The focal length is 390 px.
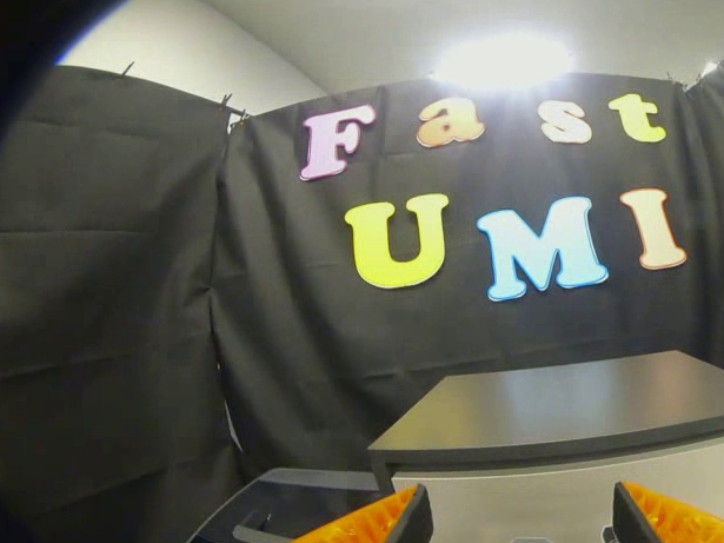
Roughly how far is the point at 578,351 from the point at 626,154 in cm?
77.0

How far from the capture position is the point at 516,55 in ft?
7.51

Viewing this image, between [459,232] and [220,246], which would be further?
[220,246]

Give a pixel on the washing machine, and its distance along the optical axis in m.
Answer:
(575, 528), 0.216 m

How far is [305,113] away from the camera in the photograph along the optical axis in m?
1.43

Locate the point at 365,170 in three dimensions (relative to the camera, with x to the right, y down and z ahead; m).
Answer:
(-0.012, -0.396, 1.310)

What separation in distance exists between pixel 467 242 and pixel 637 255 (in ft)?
1.69

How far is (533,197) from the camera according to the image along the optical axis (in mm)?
1084

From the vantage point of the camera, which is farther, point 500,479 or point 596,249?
point 596,249

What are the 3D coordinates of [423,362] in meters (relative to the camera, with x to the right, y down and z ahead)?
(0.170, 0.298, 1.077)

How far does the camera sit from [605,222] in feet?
3.17

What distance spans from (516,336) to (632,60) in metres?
2.53

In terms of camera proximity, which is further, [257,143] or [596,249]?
[257,143]

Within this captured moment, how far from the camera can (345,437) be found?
1.07 metres

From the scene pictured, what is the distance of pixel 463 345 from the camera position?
1057 millimetres

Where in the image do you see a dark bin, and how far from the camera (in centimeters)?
(283, 510), 60.3 centimeters

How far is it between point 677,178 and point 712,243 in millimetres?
279

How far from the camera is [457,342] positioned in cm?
106.6

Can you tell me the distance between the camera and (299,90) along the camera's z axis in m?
2.59
